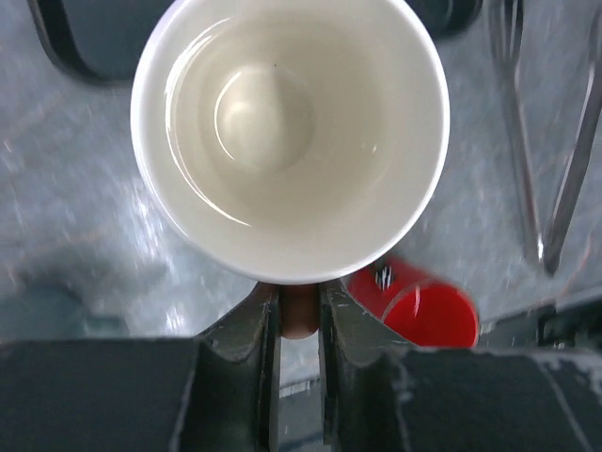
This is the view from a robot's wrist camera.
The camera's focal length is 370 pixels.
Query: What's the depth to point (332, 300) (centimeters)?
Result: about 10.3 cm
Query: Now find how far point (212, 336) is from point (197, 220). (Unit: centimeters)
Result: about 3.5 cm
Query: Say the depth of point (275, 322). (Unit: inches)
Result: about 4.1 in
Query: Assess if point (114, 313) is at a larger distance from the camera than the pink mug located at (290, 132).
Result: yes
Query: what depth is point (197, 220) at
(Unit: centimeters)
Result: about 10.2 cm
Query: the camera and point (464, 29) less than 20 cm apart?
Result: no
